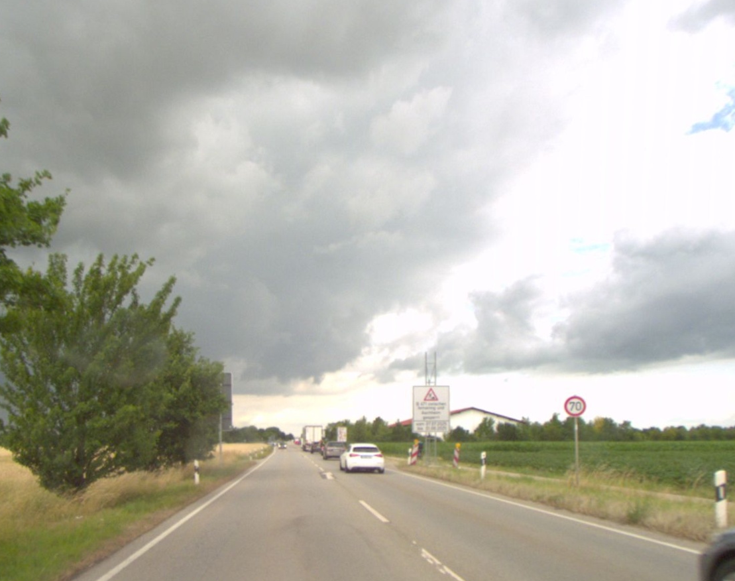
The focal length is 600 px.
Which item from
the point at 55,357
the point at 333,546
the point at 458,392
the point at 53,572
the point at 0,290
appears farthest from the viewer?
the point at 458,392

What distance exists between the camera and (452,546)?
8.97m

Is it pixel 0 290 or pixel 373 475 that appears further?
pixel 373 475

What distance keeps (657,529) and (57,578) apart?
31.0 ft

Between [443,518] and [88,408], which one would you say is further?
[88,408]

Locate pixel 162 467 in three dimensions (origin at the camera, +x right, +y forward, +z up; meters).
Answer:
(-8.13, 22.44, -6.84)

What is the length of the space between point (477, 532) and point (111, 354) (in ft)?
29.4

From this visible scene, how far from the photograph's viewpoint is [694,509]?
13119mm

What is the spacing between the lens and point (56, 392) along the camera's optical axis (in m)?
14.5

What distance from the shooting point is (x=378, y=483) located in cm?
2184

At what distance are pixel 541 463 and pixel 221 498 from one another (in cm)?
2132

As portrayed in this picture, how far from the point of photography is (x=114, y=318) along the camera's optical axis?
13.7 metres

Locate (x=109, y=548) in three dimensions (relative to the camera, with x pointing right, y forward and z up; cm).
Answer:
(-391, 817, -381)

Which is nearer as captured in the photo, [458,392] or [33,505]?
[33,505]

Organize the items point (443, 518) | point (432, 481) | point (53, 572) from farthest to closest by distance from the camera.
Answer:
1. point (432, 481)
2. point (443, 518)
3. point (53, 572)

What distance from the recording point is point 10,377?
1355 cm

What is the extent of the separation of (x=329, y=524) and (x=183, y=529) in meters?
2.82

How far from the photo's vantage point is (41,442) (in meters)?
12.3

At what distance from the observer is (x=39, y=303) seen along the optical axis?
689cm

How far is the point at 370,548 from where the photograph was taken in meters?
8.55

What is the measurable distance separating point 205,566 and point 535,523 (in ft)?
23.5

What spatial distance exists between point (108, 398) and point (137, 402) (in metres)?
1.38

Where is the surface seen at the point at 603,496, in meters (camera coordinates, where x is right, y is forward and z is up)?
(6.13, 15.89, -5.35)
